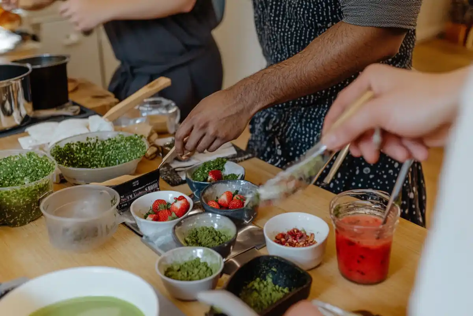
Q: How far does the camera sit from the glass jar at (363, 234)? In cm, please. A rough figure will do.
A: About 110 cm.
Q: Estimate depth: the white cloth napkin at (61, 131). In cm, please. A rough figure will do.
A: About 148 cm.
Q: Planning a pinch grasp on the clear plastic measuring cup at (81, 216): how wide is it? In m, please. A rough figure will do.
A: 0.11 m wide.
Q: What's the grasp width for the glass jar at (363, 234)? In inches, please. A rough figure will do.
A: 3 in wide.
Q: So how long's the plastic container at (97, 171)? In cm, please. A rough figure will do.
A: It's 15 cm long.
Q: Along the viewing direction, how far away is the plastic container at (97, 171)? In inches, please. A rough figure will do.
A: 53 in, roughly.
